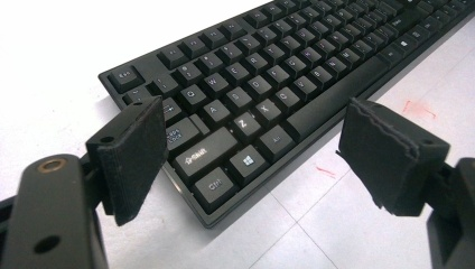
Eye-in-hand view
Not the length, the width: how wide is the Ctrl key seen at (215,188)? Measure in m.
0.020 metres

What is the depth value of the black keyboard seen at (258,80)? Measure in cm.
17.3 centimetres

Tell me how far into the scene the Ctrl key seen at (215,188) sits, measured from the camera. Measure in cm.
13.1 centimetres

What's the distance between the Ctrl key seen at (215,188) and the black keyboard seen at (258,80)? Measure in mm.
84 millimetres

